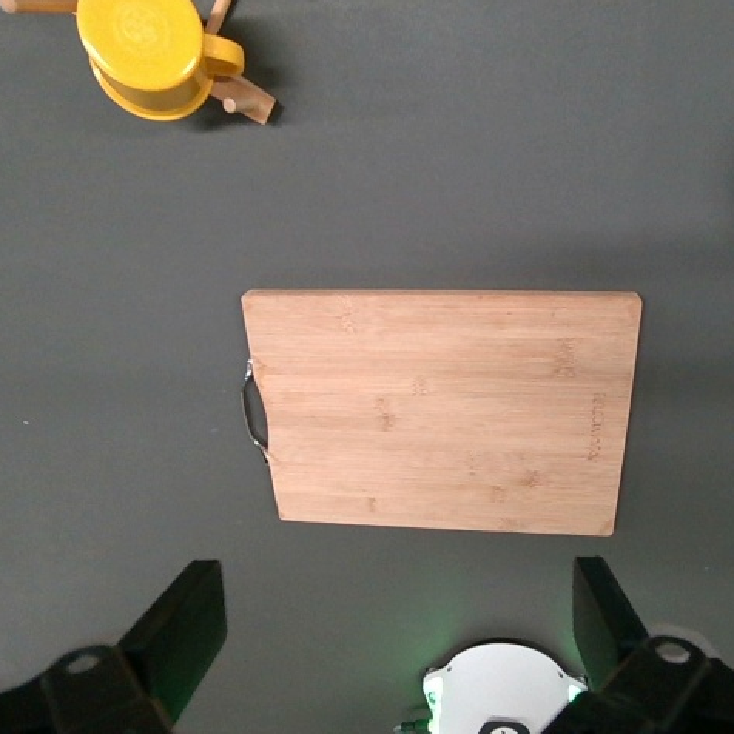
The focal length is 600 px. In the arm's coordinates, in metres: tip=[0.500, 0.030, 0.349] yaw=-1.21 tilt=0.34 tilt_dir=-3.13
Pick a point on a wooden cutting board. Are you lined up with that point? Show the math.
Wooden cutting board: at (469, 410)
Going straight down, the gripper lands at: (474, 275)
Gap right in the image ≈ -0.003 m
Gap up in the image ≈ -0.119 m
Image right, in the arm's axes = (cos(yaw), sin(yaw)) = (cos(-1.21), sin(-1.21)) = (0.353, -0.936)
Image up, in the arm's axes = (-sin(yaw), cos(yaw)) = (0.936, 0.353)
Move = gap right × image right + gap up × image up = -0.003 × (0.353, -0.936) + (-0.119) × (0.936, 0.353) = (-0.112, -0.039) m
New position = tip + move = (0.500, 0.030) + (-0.112, -0.039) = (0.388, -0.009) m
Distance to move = √((-0.112)² + (-0.039)²) = 0.119 m
Lined up (within 0.02 m)? 0.119 ≥ 0.02, so no
